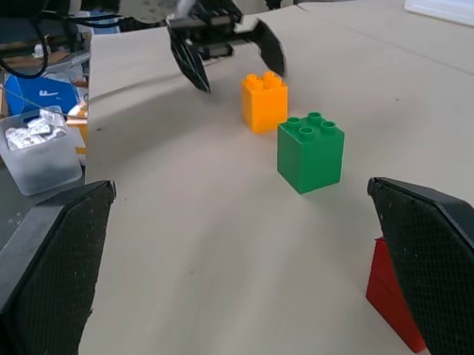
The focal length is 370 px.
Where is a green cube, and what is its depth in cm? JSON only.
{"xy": [310, 142], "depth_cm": 22.5}
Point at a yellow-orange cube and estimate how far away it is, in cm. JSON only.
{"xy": [264, 93], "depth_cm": 30.0}
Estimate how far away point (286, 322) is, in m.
0.164
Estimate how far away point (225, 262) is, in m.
0.198
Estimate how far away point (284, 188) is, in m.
0.248
